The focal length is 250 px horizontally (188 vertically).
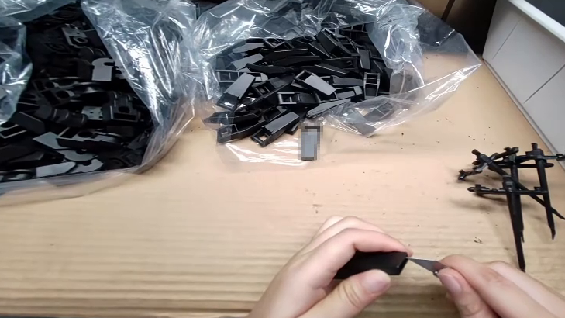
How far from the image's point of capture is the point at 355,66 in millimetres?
268

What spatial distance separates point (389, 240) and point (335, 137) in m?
0.153

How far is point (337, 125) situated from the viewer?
26.6 centimetres

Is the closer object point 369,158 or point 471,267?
point 471,267

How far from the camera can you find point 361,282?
131 mm

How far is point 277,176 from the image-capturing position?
0.798 ft

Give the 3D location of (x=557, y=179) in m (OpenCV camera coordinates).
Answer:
(0.270, 0.031, 0.186)

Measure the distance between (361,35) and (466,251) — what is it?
13.98 inches

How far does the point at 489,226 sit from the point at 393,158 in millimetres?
111

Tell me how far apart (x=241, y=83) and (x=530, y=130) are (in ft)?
1.114

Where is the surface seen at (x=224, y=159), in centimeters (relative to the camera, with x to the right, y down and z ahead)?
(-5.2, -0.2, 26.5)

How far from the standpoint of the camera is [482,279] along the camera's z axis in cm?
10.7

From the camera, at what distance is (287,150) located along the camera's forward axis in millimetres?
258

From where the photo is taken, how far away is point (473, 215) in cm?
18.5

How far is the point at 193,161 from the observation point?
0.271 m

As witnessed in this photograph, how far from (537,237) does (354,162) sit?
0.175 metres

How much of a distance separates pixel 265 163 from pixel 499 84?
13.77 inches

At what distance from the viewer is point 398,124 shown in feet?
0.821

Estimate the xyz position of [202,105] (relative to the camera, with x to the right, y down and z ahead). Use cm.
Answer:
(-8.3, -7.9, 29.7)
